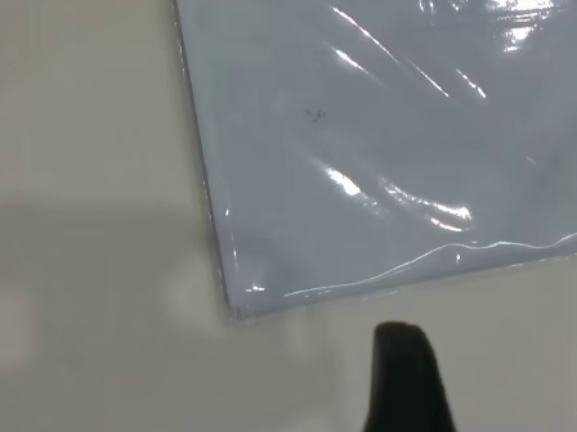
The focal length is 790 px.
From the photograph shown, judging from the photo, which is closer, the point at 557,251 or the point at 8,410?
the point at 8,410

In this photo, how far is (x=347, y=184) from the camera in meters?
0.353

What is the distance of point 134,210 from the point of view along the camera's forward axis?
0.333 metres

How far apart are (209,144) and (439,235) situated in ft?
0.369

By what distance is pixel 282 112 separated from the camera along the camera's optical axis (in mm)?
350

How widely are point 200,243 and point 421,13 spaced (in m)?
0.148

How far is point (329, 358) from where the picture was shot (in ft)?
1.141

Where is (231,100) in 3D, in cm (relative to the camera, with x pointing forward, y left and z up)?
(34.5, 2.5, 5.1)

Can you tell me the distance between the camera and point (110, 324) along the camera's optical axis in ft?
1.075

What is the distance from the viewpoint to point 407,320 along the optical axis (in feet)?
1.174

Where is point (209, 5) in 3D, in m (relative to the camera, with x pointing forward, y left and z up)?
(0.346, 0.035, 0.093)

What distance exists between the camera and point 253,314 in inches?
13.44

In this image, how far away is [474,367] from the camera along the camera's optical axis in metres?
0.364

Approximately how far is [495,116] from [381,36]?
65 mm

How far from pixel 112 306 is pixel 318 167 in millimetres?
107

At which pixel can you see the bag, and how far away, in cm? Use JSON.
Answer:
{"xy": [424, 88], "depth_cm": 36.3}
